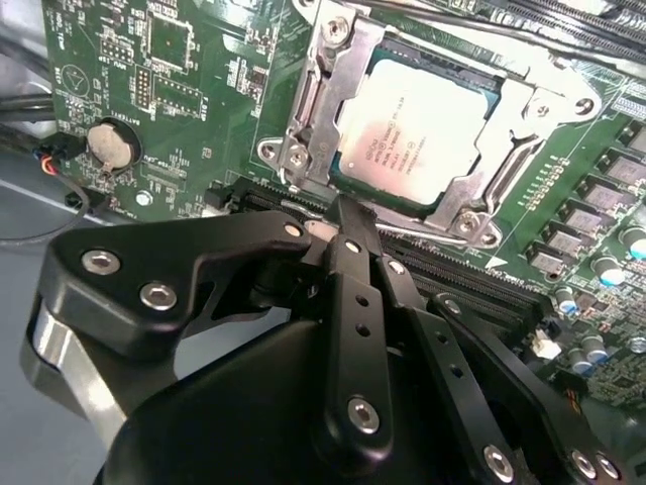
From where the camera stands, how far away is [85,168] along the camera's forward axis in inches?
7.42

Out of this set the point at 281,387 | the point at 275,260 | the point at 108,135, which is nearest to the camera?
the point at 281,387

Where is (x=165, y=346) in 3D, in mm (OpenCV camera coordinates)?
(-27, 19, 70)

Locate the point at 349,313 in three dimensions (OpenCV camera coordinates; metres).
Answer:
(0.006, 0.016, 0.087)

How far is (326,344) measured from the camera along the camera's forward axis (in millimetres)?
79

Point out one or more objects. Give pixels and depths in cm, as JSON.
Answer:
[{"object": "green motherboard", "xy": [171, 91], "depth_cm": 15.6}, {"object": "round coin battery", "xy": [111, 142], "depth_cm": 16.9}, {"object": "cpu", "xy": [415, 135], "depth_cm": 13.7}, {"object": "metal-framed socket", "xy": [303, 121], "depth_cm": 14.5}]

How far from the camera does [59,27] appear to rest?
152 mm

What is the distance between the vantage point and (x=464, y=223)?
6.09 inches

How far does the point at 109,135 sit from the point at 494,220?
0.530 ft

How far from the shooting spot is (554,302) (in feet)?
0.557

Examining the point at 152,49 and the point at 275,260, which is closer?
the point at 275,260

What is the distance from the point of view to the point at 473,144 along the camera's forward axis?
0.135 metres

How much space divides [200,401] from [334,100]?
0.353 feet

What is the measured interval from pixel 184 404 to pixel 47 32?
16.5 centimetres

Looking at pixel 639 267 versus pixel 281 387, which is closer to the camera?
pixel 281 387

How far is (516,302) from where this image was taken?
0.567ft

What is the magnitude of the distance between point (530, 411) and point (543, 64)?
10.0 cm

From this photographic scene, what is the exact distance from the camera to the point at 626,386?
19.0cm
